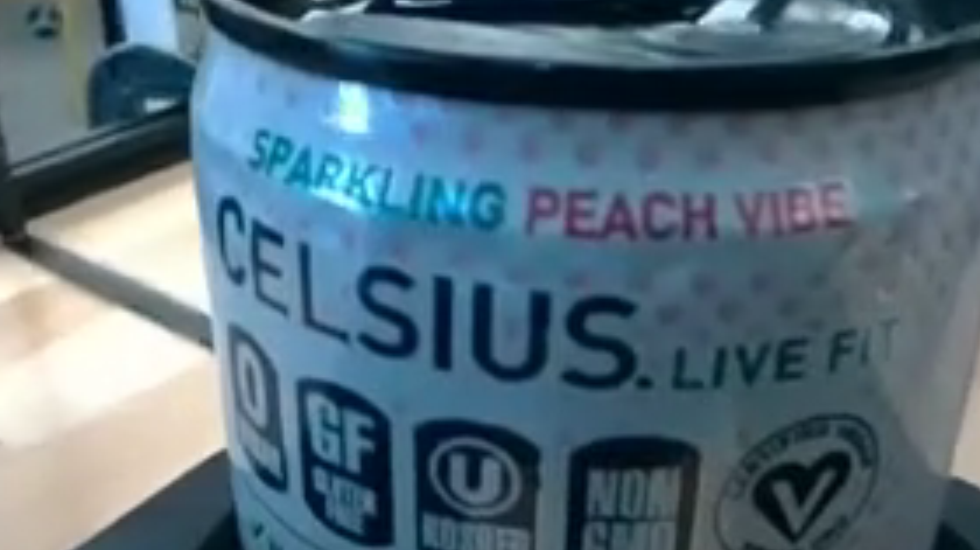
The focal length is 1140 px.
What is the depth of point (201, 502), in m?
0.091
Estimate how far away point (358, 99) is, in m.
0.062
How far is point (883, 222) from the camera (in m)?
0.062
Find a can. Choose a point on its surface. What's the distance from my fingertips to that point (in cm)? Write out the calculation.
Where the fingertips would meet: at (566, 500), depth ≈ 11.0 cm
Can: at (610, 127), depth ≈ 5.9 cm
Forward = object depth − fingertip depth = 5.9 − 11.0 = -5.1 cm
Right of the fingertips ≈ -0.2 cm
Down from the fingertips ≈ -2.8 cm
Total distance = √(forward² + right² + down²) = √((-5.1)² + (-0.2)² + (-2.8)²) = 5.8 cm
